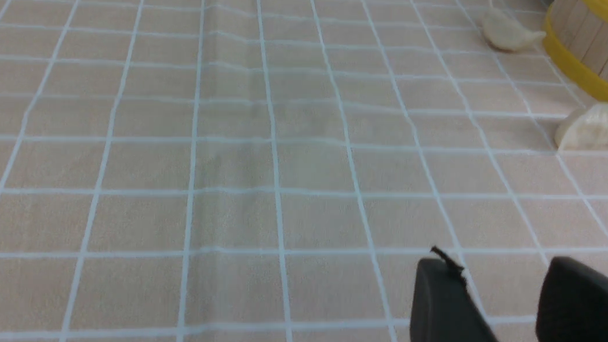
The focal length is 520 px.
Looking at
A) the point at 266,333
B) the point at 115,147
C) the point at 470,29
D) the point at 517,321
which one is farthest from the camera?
the point at 470,29

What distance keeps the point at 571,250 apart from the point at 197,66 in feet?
0.839

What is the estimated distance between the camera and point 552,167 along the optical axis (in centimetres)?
33.2

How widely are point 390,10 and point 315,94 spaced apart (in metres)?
0.153

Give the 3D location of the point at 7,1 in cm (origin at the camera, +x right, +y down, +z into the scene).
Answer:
(-22.0, -12.6, 38.4)

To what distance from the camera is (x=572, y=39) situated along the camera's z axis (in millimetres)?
410

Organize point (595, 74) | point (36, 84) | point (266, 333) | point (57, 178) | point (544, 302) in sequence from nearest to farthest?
point (544, 302) < point (266, 333) < point (57, 178) < point (36, 84) < point (595, 74)

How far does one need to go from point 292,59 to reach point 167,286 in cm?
20.4

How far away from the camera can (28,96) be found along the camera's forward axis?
1.027ft

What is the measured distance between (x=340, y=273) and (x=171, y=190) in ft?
0.323

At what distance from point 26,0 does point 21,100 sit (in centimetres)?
12.4

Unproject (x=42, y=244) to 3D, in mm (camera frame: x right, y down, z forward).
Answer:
(-121, 34, 242)

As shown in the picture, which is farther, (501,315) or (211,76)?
(211,76)

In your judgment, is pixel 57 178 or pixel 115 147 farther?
pixel 115 147

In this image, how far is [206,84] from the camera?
344 millimetres

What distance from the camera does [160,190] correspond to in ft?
0.898

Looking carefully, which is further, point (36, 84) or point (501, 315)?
point (36, 84)

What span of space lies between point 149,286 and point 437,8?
0.362 metres

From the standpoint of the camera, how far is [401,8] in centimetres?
46.2

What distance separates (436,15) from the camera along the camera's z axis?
0.462 metres

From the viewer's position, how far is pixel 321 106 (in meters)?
0.345

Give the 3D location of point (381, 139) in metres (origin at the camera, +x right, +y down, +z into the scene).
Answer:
(0.048, -0.019, 0.329)

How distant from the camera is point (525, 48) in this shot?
44.0cm
